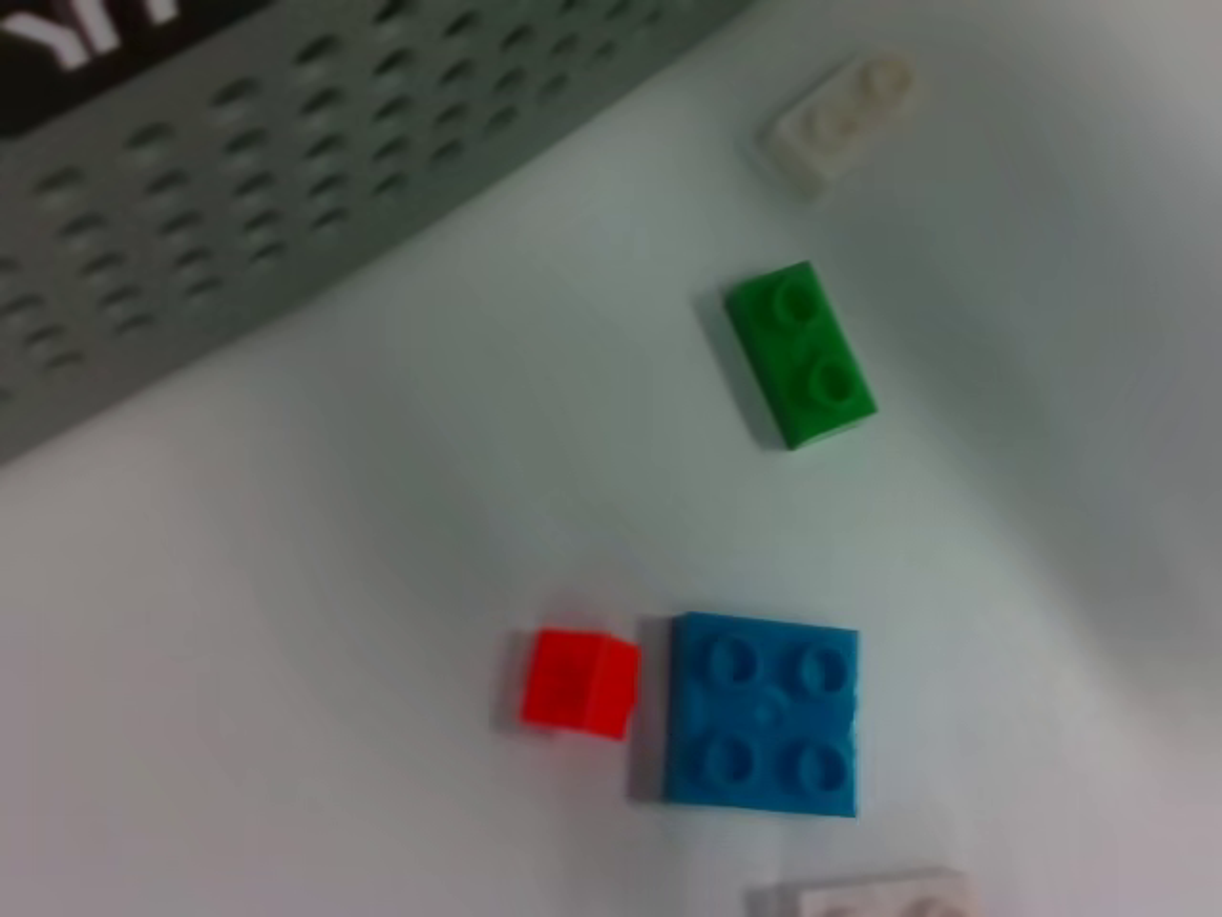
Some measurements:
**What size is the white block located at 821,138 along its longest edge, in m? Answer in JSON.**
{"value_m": 0.031}

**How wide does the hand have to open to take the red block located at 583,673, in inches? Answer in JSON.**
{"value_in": 0.7}

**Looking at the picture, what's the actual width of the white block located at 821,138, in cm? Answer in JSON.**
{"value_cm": 1.5}

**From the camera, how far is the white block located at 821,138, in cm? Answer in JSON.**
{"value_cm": 21.7}

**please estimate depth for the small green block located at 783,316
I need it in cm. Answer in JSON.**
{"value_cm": 20.7}

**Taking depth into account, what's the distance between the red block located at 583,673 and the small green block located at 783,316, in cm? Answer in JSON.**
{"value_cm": 7.3}

